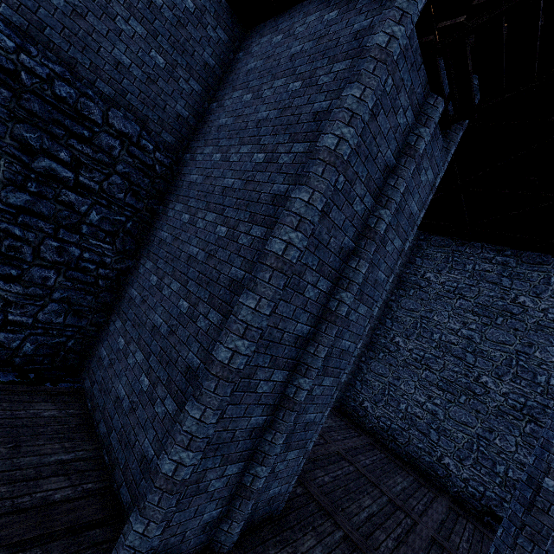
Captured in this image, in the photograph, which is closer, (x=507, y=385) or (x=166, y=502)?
(x=166, y=502)

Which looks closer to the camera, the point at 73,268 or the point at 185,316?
the point at 185,316

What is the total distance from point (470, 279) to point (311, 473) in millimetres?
10392

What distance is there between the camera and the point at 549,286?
1055 centimetres

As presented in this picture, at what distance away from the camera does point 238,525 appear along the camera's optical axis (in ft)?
14.0

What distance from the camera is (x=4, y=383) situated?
5418 millimetres

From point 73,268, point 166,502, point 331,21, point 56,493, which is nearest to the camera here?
point 166,502

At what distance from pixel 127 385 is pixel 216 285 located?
2.70m

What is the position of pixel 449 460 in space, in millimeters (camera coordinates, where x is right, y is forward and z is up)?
(6629, 10633, -7061)

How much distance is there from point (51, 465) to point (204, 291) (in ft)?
11.6

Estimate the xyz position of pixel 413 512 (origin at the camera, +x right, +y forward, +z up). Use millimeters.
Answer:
(3863, 7848, -6683)

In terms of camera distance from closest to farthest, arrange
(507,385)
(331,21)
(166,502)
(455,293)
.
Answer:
(166,502) → (331,21) → (507,385) → (455,293)

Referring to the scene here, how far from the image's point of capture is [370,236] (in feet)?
14.6

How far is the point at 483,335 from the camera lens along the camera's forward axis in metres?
11.3

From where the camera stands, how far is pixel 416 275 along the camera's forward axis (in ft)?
44.8

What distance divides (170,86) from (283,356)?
685 cm

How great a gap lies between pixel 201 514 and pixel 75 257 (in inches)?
212

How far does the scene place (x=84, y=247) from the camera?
20.0ft

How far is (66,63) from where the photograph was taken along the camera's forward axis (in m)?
5.38

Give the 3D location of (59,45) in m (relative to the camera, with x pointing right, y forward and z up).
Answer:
(-4.13, 5.25, 4.39)

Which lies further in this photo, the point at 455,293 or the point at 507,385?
the point at 455,293

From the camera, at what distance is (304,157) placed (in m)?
4.27

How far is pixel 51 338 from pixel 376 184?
728 centimetres
